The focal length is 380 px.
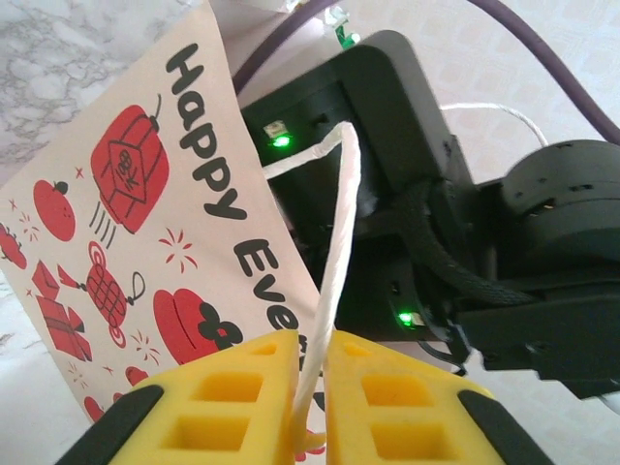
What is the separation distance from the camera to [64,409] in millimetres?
288

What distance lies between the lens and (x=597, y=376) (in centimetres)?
10.9

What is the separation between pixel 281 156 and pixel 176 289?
0.275 feet

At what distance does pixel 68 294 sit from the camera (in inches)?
9.50

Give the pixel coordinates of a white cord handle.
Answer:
(334,232)

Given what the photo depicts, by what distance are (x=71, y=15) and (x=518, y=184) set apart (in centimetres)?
45.2

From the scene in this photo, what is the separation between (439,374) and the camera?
0.226ft

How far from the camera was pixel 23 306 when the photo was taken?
0.28 m

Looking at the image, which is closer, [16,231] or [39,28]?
[16,231]

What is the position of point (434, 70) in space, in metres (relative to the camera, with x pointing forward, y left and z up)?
(0.524, -0.175, 0.223)

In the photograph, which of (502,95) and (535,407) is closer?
(502,95)

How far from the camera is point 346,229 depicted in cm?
8.8

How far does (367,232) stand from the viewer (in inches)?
5.31

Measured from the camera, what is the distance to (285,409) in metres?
0.06

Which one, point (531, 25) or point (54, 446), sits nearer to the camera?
point (54, 446)

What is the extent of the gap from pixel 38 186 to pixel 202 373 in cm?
21.3

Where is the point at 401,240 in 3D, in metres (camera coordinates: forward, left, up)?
(0.139, -0.034, -0.004)

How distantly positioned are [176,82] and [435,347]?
14.8 cm
